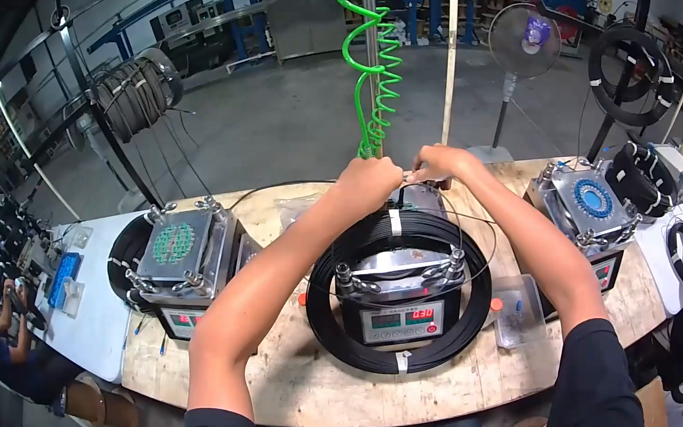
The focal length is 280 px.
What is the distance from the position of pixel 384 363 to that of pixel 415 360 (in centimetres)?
5.8

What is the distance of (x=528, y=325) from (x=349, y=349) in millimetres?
443

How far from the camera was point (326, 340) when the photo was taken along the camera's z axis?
45.5 centimetres

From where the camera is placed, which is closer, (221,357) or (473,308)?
(221,357)

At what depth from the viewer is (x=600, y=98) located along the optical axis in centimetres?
60.5

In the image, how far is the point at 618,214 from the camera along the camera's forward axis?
0.379m

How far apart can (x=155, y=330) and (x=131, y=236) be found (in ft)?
1.042

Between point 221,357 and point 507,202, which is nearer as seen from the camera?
point 221,357

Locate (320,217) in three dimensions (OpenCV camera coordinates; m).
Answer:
(-0.025, 0.004, 0.334)

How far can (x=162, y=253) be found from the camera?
1.668 feet

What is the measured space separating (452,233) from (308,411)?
50.5cm

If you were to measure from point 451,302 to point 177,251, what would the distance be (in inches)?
21.27

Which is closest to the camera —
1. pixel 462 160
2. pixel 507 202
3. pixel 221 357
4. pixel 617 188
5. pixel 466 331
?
pixel 221 357

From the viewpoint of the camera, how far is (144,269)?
0.493 m

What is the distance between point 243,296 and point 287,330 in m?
0.432

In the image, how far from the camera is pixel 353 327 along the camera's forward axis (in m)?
0.500

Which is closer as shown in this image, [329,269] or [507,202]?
[507,202]

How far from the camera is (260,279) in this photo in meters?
0.286

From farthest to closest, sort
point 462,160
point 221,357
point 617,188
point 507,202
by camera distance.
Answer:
point 617,188 > point 462,160 > point 507,202 > point 221,357

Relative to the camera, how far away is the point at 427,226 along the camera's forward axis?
1.326 ft

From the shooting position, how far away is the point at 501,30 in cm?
102.8

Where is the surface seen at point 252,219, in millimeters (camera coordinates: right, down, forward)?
(-292, 21, 894)

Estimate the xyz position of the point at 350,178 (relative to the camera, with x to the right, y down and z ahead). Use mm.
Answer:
(12, -46, 372)
